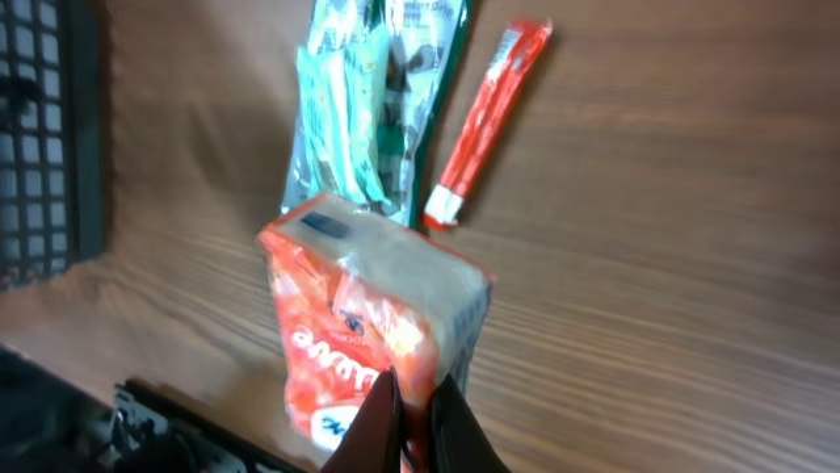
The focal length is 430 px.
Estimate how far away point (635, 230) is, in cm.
26.9
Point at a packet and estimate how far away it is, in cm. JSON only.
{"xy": [526, 37], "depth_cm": 27.6}
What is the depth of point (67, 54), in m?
0.46
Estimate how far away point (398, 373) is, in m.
0.09
